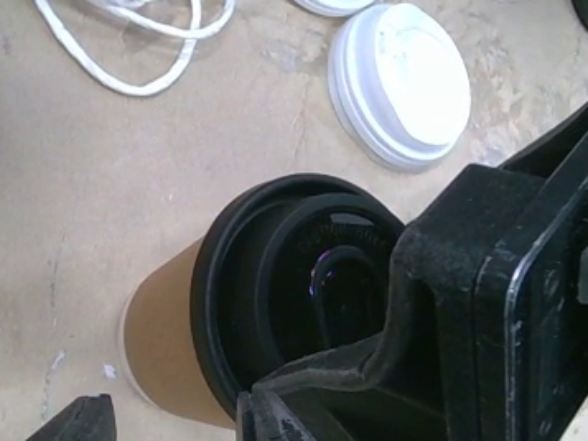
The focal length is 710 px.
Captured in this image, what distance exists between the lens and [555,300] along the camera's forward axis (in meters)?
0.096

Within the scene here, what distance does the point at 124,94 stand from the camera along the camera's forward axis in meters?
0.307

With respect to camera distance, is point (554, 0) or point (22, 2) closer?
point (22, 2)

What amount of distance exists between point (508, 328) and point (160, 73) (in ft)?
0.856

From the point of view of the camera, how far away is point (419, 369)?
11.2 centimetres

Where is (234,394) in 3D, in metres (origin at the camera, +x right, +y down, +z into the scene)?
(-0.017, 0.050, 0.198)

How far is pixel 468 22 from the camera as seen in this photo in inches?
18.49

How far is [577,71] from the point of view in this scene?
1.754ft

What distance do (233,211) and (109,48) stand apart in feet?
0.443

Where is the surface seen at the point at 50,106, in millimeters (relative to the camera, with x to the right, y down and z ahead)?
(-100, -47, 285)

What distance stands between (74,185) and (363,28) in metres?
0.179

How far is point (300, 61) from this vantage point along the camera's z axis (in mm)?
375

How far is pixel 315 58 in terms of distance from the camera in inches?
15.04

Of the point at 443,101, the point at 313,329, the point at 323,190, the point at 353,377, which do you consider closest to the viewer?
the point at 353,377

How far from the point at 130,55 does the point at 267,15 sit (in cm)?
8.5

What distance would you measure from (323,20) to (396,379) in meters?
0.307

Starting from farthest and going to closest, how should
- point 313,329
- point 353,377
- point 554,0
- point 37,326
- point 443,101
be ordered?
1. point 554,0
2. point 443,101
3. point 37,326
4. point 313,329
5. point 353,377

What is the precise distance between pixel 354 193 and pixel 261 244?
0.039m

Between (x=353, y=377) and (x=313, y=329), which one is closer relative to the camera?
(x=353, y=377)

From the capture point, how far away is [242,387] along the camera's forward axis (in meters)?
0.200

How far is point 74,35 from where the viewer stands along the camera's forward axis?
29.9cm

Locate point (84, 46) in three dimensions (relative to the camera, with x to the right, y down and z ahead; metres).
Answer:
(-0.089, -0.073, 0.300)
